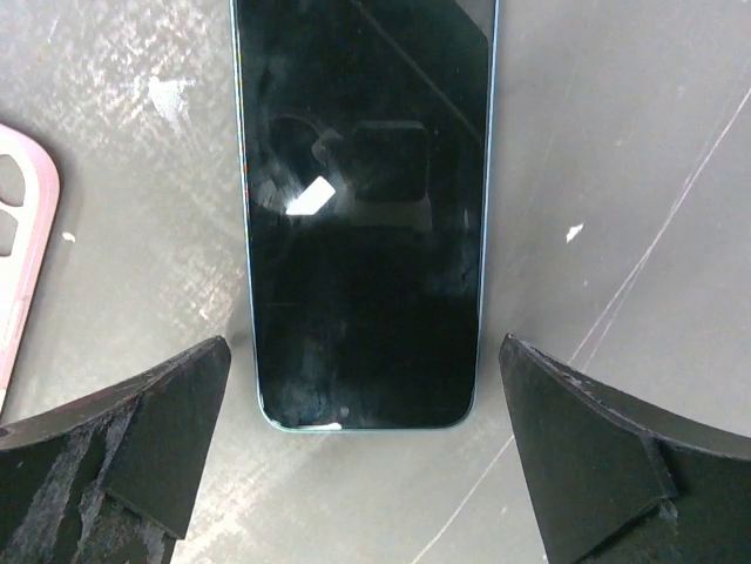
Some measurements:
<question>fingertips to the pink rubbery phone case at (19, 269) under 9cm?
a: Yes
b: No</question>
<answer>b: No</answer>
